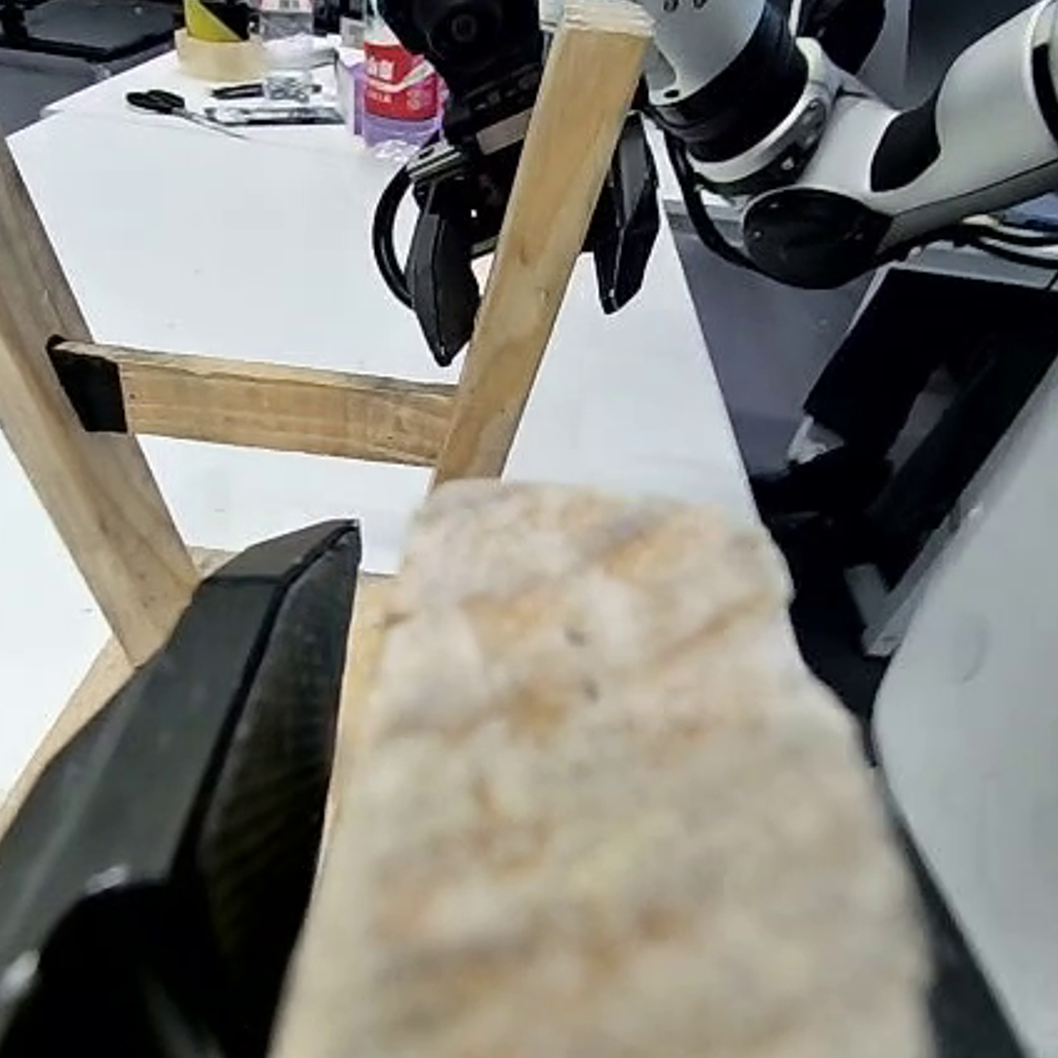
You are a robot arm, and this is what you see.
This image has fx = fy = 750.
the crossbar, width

23 millimetres

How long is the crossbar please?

103 millimetres

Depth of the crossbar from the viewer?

201 millimetres

